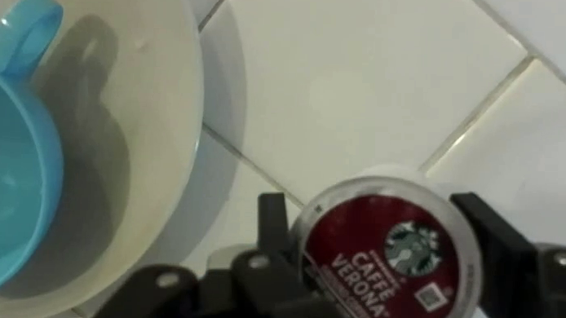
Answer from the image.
measured depth of the white container at 388,265:
6.2 inches
distance from the white plate at 159,63 to the countertop at 355,45:
3.1 inches
the spot at 552,65 distance to camera:
9.6 inches
